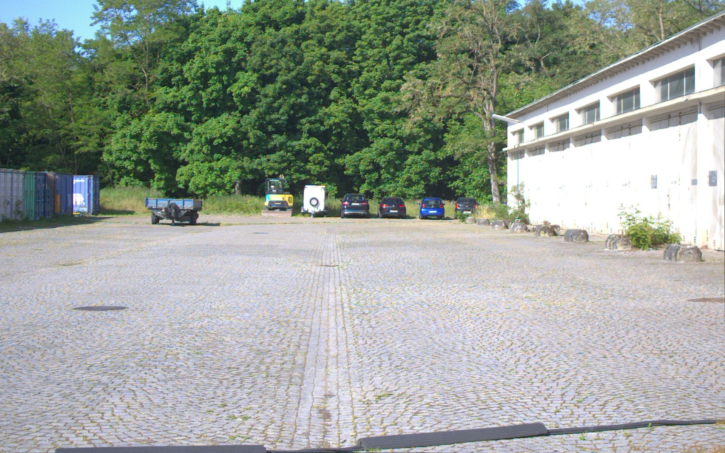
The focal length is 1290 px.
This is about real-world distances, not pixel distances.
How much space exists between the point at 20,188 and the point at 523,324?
4770cm

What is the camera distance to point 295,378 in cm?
1082

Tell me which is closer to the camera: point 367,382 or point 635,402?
point 635,402

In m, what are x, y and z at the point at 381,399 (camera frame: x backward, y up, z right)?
(-9.87, -1.35, 0.17)

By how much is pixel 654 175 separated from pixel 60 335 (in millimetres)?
28440

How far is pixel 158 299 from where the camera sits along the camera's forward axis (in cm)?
1820

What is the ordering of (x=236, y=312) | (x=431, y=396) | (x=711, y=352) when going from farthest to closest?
(x=236, y=312)
(x=711, y=352)
(x=431, y=396)

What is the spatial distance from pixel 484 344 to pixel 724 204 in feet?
69.4

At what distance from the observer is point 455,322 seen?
15412 millimetres

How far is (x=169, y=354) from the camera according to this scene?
39.5 feet

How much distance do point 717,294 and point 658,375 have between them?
855 cm

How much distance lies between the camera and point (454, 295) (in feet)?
64.5

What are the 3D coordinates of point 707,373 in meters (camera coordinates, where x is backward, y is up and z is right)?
(-10.76, -1.25, 2.89)

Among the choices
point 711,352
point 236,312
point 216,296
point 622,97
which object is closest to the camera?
point 711,352

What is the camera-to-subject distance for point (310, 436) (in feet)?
27.5

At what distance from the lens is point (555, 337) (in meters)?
13.6

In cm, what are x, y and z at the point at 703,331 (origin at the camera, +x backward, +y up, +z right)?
(-1381, -116, 366)

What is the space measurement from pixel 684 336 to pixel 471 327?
99.6 inches

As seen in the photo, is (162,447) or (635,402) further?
(635,402)

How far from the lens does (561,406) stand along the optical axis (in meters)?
9.20

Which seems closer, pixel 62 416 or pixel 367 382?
pixel 62 416

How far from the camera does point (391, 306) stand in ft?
58.5

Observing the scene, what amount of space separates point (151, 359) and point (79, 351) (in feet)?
2.75
